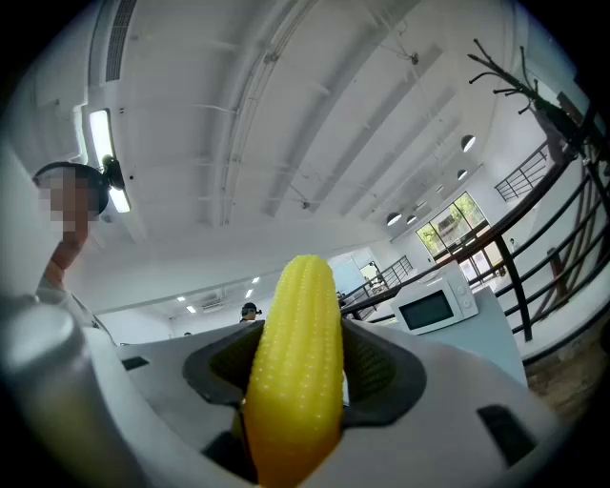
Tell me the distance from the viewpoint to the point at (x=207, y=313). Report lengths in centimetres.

524.8 cm

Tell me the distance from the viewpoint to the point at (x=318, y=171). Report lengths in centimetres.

321.8 cm

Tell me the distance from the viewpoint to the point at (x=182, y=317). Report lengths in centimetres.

458.4 cm

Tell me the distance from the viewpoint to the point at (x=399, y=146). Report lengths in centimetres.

327.0 cm

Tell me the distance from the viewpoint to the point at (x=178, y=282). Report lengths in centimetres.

190.2 cm

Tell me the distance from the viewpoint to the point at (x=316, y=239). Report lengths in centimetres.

400.5 cm

